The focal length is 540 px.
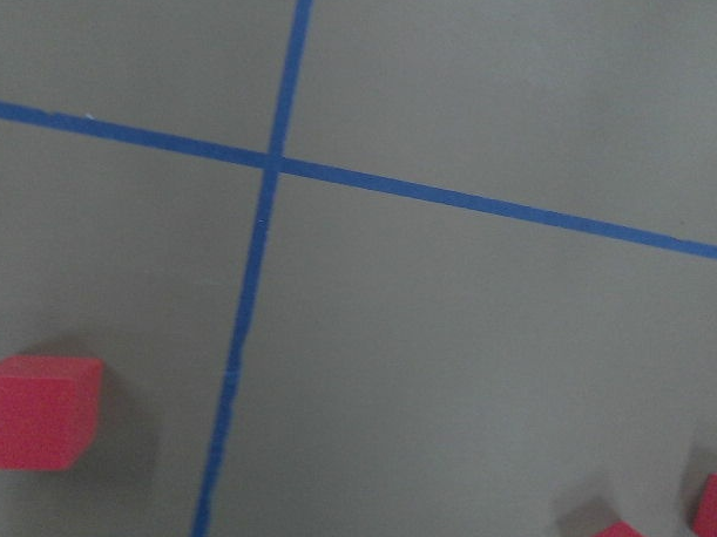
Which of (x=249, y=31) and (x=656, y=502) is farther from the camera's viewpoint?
(x=656, y=502)

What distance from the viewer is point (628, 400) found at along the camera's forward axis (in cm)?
39.7

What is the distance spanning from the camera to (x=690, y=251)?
39.8 cm

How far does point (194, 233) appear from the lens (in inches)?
13.05

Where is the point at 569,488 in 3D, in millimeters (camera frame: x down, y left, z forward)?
(159, -152, 392)

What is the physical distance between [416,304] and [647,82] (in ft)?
0.741

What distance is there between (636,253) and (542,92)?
13.5 cm

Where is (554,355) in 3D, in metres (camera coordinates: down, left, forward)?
(0.062, -0.138, 0.383)

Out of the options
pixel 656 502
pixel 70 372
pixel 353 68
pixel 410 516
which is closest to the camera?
pixel 70 372

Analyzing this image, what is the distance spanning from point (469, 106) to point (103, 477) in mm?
326

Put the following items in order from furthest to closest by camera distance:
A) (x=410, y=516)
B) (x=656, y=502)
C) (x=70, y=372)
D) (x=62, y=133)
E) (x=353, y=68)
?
(x=656, y=502)
(x=410, y=516)
(x=353, y=68)
(x=62, y=133)
(x=70, y=372)

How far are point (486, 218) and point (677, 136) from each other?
157mm

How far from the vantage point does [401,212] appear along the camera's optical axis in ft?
1.167

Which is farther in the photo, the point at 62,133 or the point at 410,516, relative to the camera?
the point at 410,516

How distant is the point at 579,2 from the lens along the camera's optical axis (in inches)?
14.28

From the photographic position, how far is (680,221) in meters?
0.395

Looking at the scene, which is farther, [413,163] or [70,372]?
[413,163]

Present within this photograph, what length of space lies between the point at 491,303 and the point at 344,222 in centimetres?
11.5

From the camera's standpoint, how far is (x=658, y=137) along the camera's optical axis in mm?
386

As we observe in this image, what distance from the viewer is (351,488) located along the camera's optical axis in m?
0.362

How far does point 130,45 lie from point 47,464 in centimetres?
23.3

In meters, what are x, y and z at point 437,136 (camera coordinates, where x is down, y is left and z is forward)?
(-0.086, -0.051, 0.352)

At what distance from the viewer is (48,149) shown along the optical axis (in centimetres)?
31.4
